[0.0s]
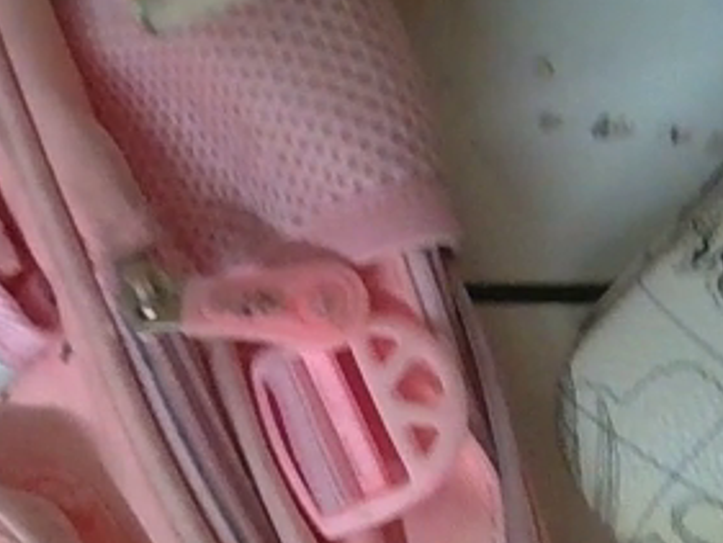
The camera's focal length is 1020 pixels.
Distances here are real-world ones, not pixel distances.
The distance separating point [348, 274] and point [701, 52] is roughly 0.073 m.
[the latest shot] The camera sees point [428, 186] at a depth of 0.159 m.
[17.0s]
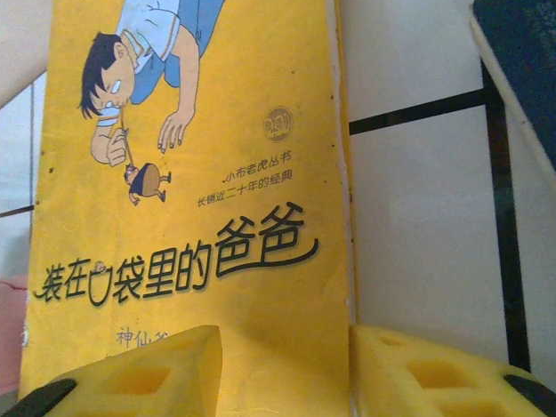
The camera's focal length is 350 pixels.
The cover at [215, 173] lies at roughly 0.109 m from the camera.
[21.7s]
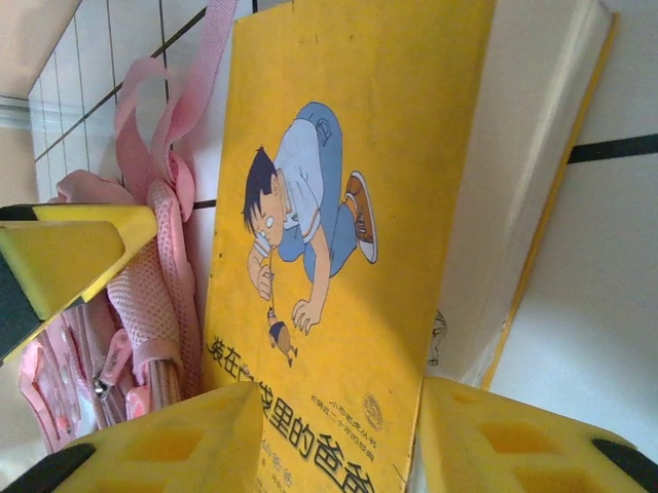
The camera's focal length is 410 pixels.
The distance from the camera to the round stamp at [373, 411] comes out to 0.119 m.
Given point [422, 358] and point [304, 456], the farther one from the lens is point [304, 456].
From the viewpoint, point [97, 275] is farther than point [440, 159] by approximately 0.059 m.
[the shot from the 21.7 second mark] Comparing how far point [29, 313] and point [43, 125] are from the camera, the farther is point [43, 125].
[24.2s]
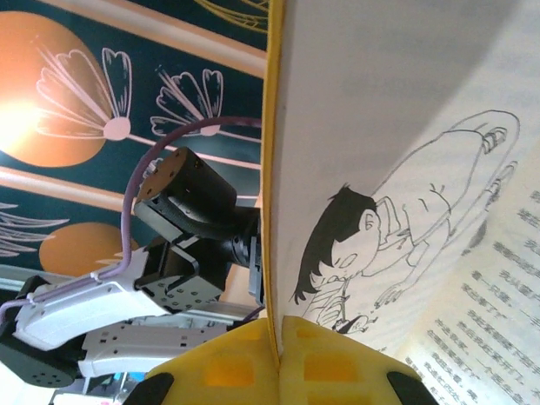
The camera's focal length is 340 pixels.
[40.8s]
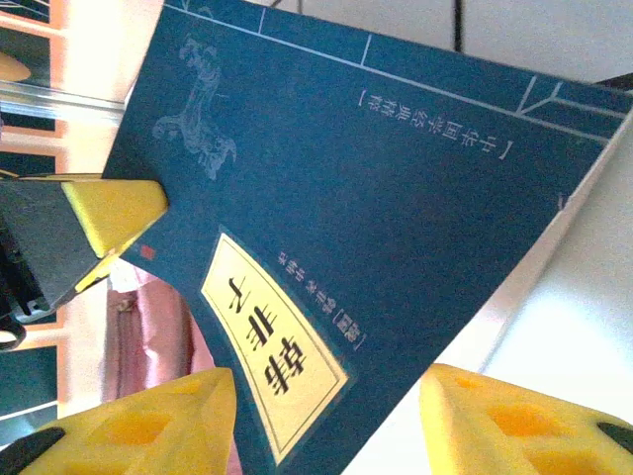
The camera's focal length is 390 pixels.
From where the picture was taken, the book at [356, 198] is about 0.119 m away.
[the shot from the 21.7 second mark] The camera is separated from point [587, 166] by 0.093 m.
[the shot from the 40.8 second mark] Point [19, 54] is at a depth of 0.544 m.
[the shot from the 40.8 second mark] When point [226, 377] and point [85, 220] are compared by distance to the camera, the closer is point [226, 377].
